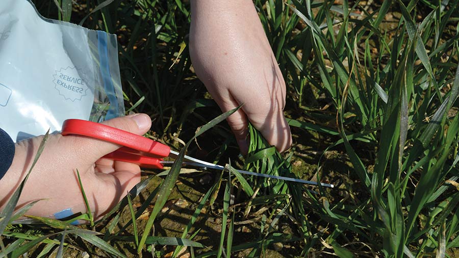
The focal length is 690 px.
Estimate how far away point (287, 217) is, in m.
0.550
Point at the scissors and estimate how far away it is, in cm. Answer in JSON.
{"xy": [146, 149], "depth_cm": 52.2}
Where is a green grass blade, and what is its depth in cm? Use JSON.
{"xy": [85, 200], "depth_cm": 51.0}
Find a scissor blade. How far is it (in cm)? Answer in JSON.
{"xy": [257, 174], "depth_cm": 54.3}
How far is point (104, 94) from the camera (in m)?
0.594
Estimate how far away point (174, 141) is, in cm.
61.5
